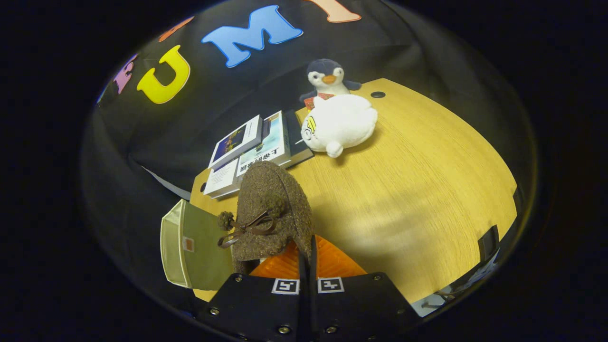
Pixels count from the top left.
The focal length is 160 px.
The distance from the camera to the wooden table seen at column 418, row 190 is 0.242 m.
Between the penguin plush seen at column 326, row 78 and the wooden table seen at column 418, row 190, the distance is 0.360 m.
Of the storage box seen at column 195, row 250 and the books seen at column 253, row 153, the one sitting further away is the books.
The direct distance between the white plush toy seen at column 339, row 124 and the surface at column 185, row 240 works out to 0.450 m.
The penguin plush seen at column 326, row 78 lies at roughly 0.314 m from the camera.
